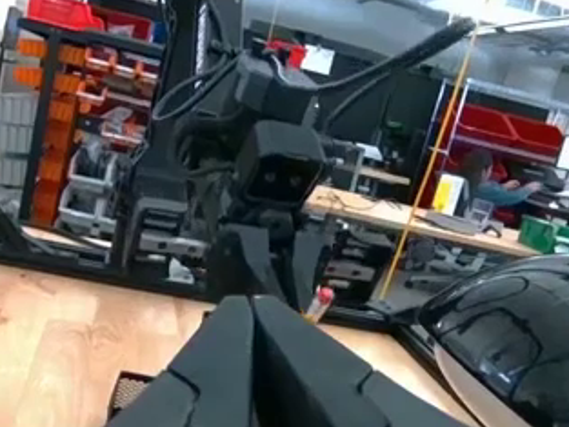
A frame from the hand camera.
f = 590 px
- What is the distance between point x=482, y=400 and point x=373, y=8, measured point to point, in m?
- The vector from point x=482, y=400 to point x=373, y=8 has a length of 4.80 m.
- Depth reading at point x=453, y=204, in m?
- The camera's distance to point x=453, y=204 comes out to 2.95 m.
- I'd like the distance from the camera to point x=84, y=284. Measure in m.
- The photo places point x=84, y=284 at a depth of 0.68 m.
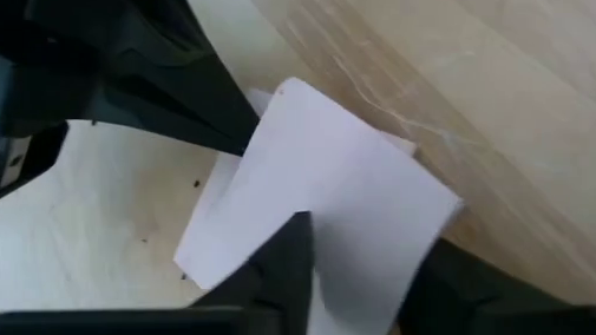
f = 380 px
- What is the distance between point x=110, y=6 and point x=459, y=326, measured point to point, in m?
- The vector from point x=110, y=6 to point x=459, y=326 has a length of 0.10 m.
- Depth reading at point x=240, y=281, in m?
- The camera's distance to point x=240, y=281 comes out to 0.07 m.
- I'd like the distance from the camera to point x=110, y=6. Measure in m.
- The photo places point x=110, y=6 at a depth of 0.09 m.
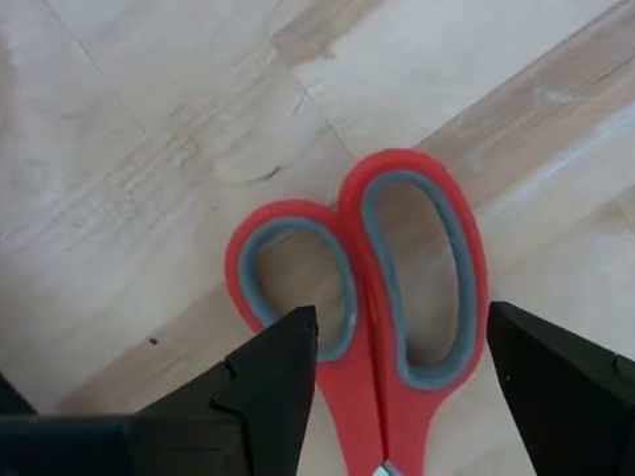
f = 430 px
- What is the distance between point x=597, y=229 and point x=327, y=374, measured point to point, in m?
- The vector from point x=597, y=229 to point x=327, y=374 has a length of 0.09 m.
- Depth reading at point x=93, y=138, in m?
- The camera's distance to point x=93, y=138 comes out to 0.13 m.
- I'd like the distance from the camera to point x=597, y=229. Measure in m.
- The photo places point x=597, y=229 at a depth of 0.12 m.
